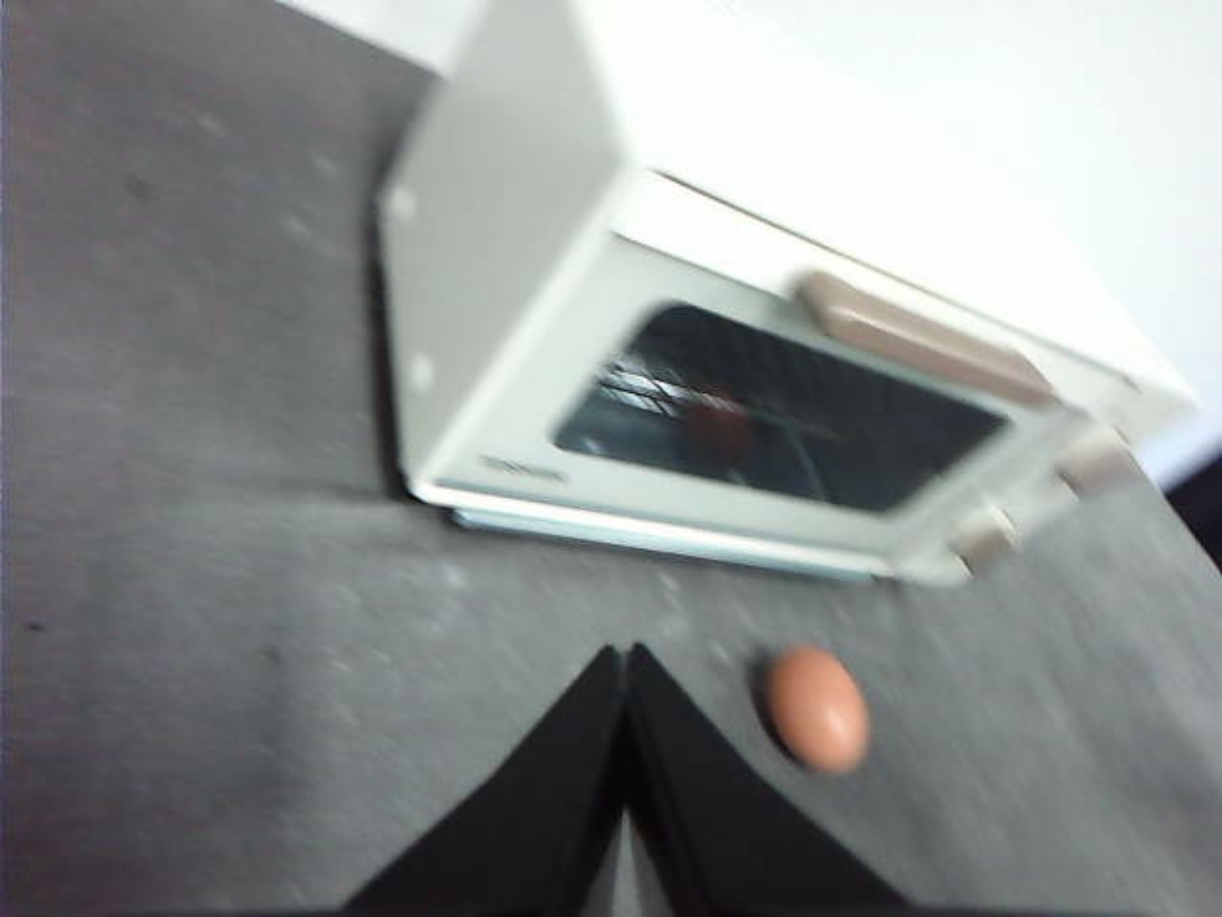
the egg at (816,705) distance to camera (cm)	41.2
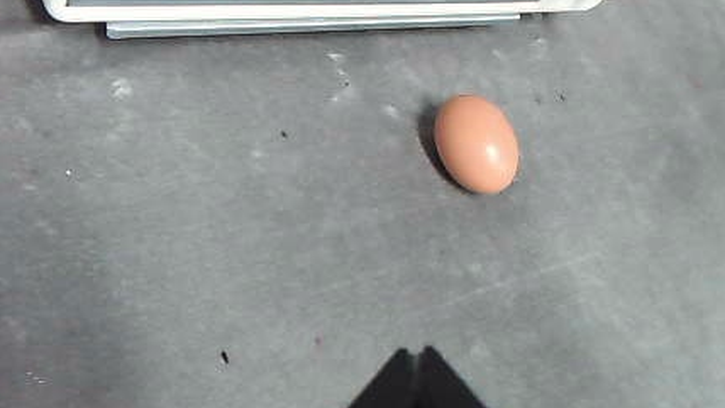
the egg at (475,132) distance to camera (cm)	42.3
